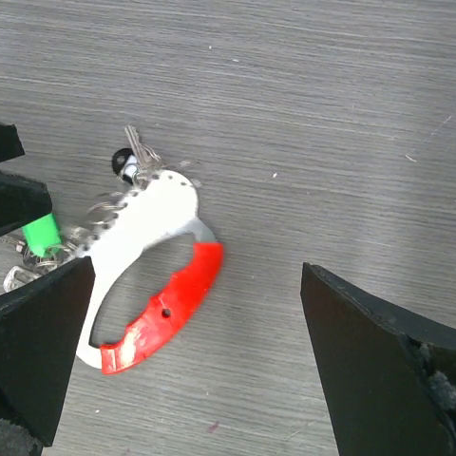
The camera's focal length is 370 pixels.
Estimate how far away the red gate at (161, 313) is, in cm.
24.9
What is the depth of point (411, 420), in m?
0.073
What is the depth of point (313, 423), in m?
0.244
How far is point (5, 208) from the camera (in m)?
0.148
